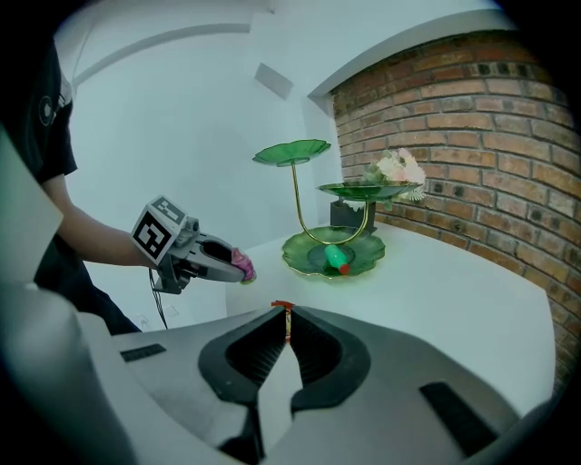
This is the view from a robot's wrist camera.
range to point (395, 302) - 7.5 in.
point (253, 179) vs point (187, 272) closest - Point (187, 272).
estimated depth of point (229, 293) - 11.3 in.
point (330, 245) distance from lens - 12.5 in.
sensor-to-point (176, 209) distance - 7.5 in.
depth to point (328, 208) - 30.8 in.
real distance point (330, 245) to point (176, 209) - 12.6 in.
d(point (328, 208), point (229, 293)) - 26.7 in.
